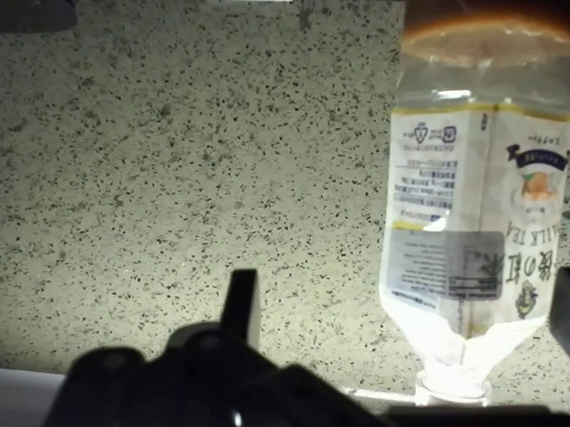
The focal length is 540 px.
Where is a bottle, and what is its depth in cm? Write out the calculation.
Pixel: (482, 112)
Edge pixels: (389, 180), (563, 193)
Size in pixels = √((563 - 389)² + (193 - 180)²) = 174 px
Real size ≈ 7.0 cm
Depth = focal length · real size / size in pixels = 540 · 7.0 / 174 = 21.7 cm
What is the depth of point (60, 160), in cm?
44.2
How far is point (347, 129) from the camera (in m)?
0.416
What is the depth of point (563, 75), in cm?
21.4
